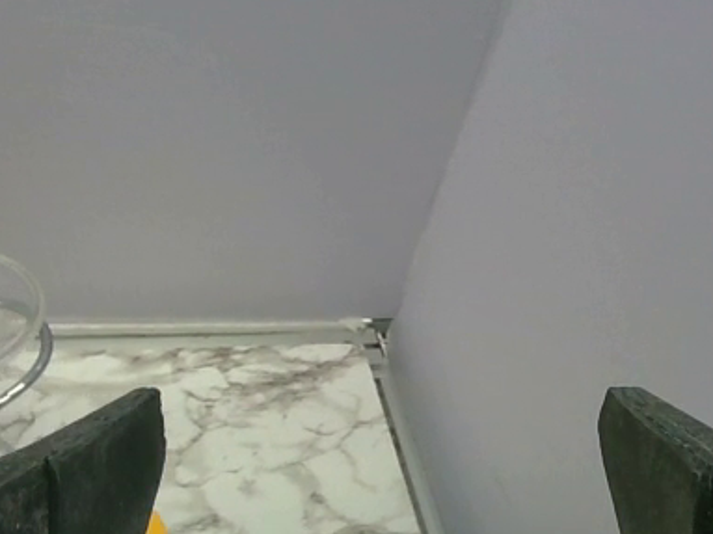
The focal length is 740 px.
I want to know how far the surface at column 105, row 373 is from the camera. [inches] 26.9in.
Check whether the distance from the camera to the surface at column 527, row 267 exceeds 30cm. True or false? True.
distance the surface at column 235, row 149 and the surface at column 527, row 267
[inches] 10.4in.
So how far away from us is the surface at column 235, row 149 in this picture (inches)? 25.1in.
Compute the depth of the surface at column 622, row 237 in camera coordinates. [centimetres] 45.9cm.
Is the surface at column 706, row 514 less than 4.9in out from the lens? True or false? True.
